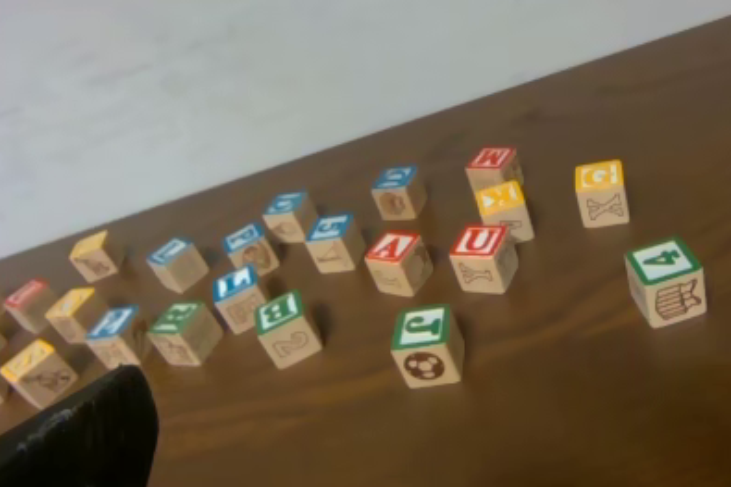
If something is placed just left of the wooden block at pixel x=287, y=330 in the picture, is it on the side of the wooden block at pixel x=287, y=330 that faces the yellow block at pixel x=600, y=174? No.
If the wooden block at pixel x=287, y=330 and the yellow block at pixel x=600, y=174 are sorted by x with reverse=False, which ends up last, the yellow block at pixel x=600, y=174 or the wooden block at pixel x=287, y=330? The yellow block.
